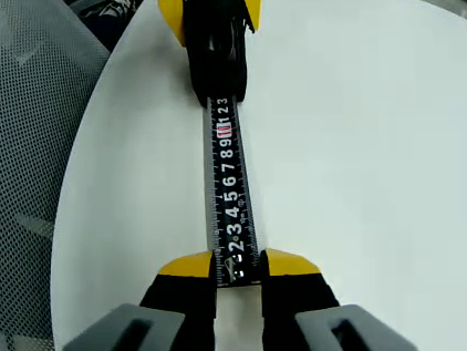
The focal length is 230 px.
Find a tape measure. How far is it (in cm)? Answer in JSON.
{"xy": [235, 247], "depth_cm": 11.7}
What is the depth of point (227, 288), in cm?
11.2
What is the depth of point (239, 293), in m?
0.111
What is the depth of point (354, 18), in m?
0.311
